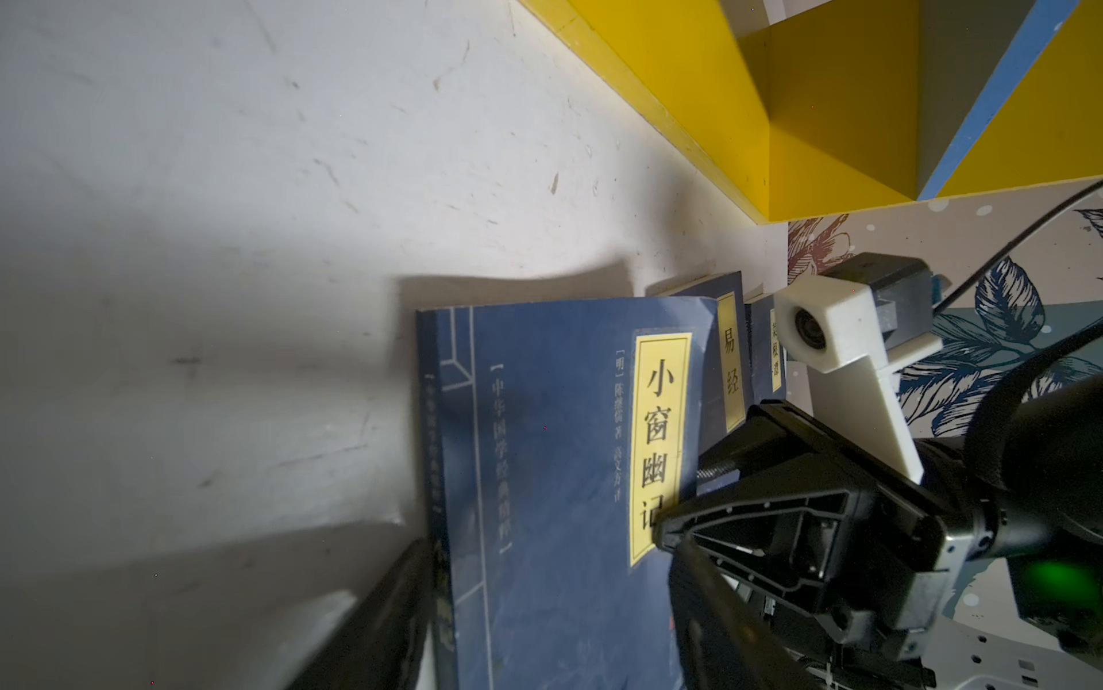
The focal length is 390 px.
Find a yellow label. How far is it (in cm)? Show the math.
Position in the image: (660, 372)
Opposite edges: (650, 550), (664, 334)
Apparent size = sqrt((664 - 650)^2 + (550 - 334)^2) = 216 px
True size: about 9.0 cm
Distance from the camera = focal length * true size / apparent size = 390 * 9.0 / 216 = 16.2 cm
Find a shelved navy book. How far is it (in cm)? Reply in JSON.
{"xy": [560, 389], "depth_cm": 12.3}
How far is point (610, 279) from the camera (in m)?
0.171
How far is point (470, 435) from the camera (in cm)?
9.9
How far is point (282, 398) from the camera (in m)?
0.072
